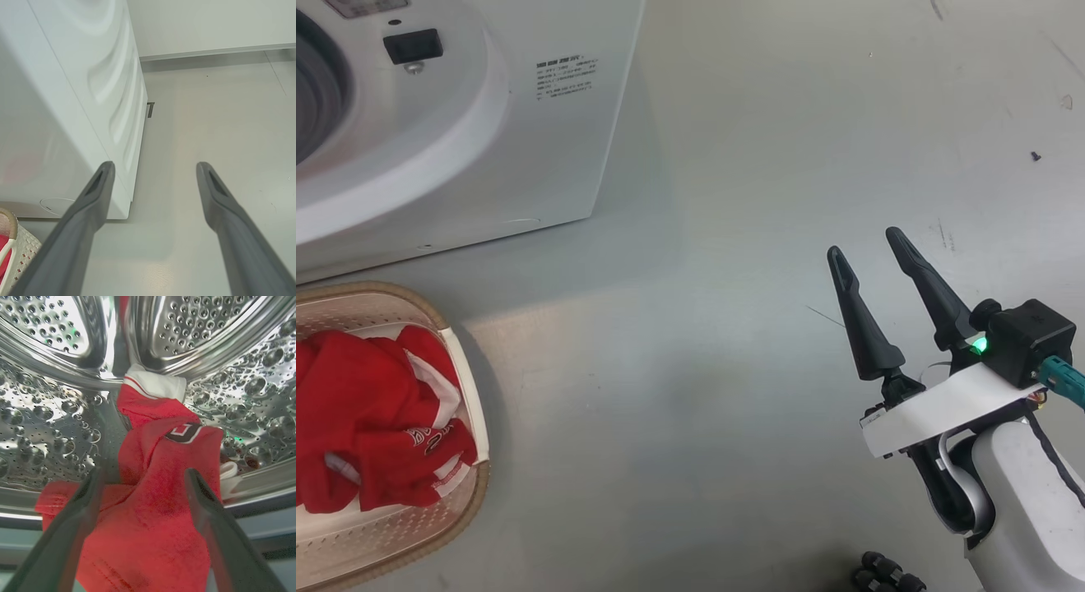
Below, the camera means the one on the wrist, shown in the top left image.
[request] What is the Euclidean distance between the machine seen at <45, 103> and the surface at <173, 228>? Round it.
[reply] 37 centimeters
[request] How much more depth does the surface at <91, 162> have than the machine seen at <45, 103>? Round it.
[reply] 9 centimeters
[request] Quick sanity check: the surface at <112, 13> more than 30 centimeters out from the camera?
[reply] yes
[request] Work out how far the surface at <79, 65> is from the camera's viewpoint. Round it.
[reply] 29 centimeters
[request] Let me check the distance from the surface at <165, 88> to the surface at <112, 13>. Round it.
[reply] 41 centimeters
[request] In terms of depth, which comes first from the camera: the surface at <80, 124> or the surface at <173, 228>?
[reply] the surface at <80, 124>
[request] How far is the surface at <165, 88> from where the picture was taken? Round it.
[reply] 83 centimeters
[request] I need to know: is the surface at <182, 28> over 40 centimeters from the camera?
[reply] yes
